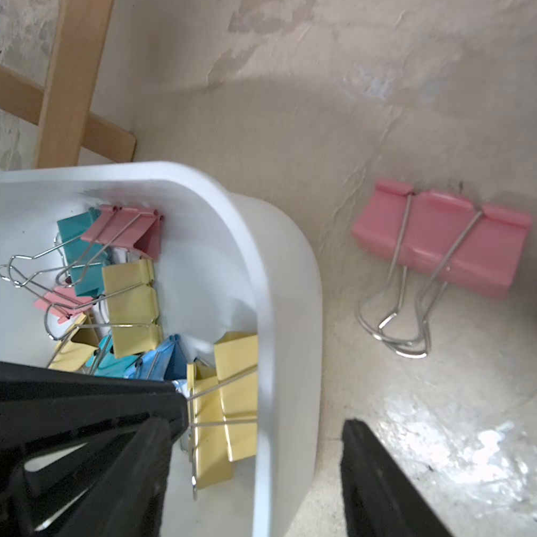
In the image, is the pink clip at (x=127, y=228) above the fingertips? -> Yes.
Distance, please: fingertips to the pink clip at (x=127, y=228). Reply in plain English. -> It measures 14.5 centimetres.
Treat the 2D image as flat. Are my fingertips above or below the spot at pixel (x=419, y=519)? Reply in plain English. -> The fingertips appear above the spot at pixel (x=419, y=519) in the 2D image.
